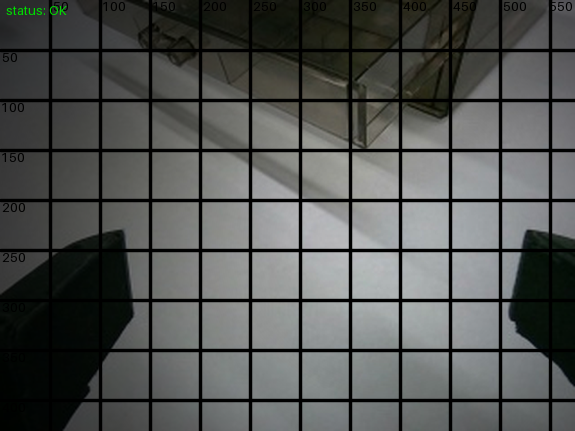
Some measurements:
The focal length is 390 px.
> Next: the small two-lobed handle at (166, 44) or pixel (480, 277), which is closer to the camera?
That's pixel (480, 277).
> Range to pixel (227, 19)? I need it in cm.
Looks like 26.9cm.
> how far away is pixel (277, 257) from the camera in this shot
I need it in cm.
It's roughly 16.3cm from the lens.
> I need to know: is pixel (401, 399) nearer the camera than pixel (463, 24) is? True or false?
True.
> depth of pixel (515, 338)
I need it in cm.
The depth is 13.3cm.
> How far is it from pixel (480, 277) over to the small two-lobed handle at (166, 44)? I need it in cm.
roughly 17.4cm
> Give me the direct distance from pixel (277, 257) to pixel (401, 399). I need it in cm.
Around 6.9cm, point to point.
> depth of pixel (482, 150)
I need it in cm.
18.7cm.
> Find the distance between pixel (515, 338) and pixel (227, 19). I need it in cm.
They're about 25.4cm apart.
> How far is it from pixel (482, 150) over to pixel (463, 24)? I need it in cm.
Looks like 5.8cm.
